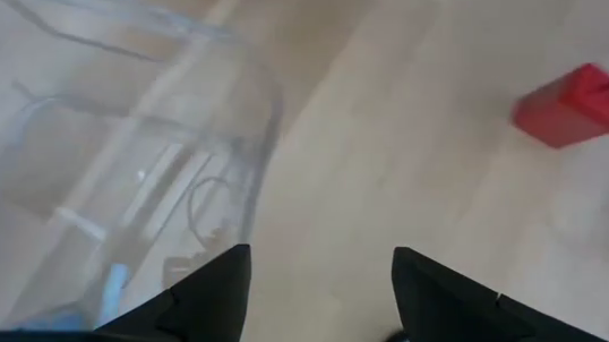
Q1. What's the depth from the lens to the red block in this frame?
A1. Around 23.4 cm

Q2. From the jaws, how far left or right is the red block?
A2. Right by 18.1 cm

